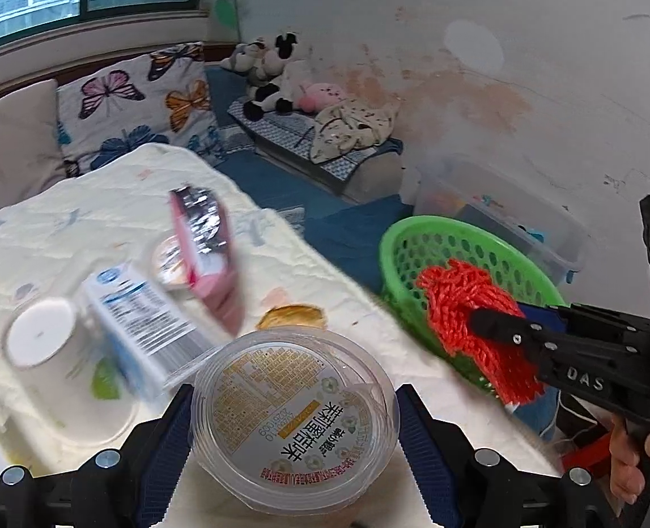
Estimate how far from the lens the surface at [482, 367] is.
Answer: 19.8 centimeters
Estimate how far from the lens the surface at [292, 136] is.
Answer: 115.8 centimeters
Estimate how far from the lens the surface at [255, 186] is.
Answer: 110.8 centimeters
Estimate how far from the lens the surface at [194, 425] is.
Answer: 9.4 centimeters
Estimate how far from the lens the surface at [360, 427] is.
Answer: 10.4 centimeters
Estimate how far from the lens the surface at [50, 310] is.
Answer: 14.7 centimeters
